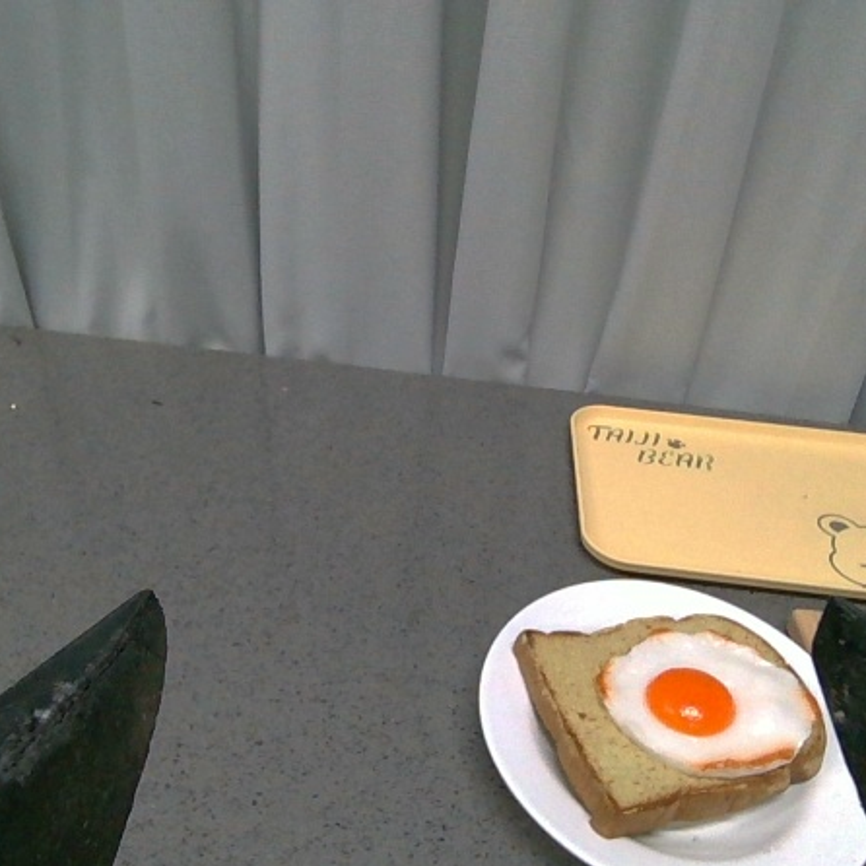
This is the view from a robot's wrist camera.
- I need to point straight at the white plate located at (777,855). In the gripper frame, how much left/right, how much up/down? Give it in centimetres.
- 15.4 cm to the right and 25.3 cm down
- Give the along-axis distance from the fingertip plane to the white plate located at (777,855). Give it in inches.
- Approximately 5.3 in
